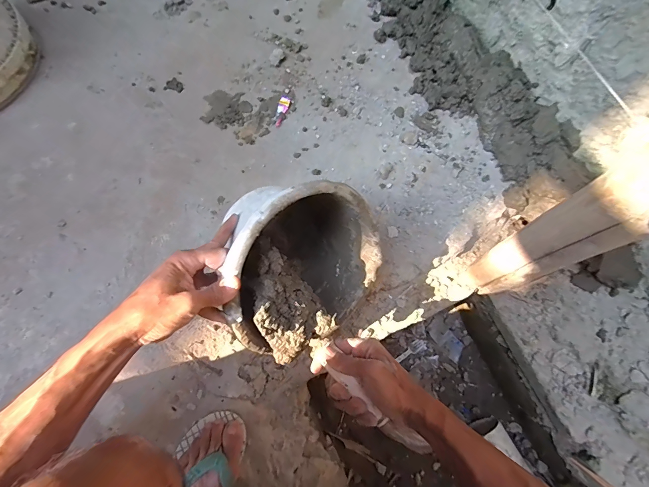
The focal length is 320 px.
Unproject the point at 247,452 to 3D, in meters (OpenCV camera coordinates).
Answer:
(-0.120, 0.326, 0.494)

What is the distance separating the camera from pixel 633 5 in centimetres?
43.4

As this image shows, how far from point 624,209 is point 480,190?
0.36 m

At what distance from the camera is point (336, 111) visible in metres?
0.67

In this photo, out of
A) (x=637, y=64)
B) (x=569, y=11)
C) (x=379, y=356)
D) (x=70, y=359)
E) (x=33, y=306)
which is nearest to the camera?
(x=70, y=359)

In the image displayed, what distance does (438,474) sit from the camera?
2.229 ft

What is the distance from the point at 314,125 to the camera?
2.154 ft

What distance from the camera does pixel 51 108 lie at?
2.183 ft

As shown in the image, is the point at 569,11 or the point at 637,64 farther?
the point at 569,11

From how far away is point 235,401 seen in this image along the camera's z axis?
51.6 cm

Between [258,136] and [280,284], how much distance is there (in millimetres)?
389

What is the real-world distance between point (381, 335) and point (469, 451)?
29.4cm

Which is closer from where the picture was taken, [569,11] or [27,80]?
[569,11]

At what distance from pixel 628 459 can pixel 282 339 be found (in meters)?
0.61

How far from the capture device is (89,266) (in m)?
0.58

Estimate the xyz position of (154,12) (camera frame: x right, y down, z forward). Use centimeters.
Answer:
(-39.1, -53.0, 72.9)

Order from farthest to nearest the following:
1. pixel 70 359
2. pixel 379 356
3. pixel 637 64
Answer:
pixel 637 64
pixel 379 356
pixel 70 359

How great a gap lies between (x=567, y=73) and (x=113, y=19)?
3.123ft

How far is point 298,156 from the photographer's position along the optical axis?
638 millimetres

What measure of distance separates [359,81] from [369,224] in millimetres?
416

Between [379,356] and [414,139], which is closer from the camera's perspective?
[379,356]

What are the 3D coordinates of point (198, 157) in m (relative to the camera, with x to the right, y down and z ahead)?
(-0.256, -0.174, 0.644)

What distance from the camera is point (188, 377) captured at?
1.729ft
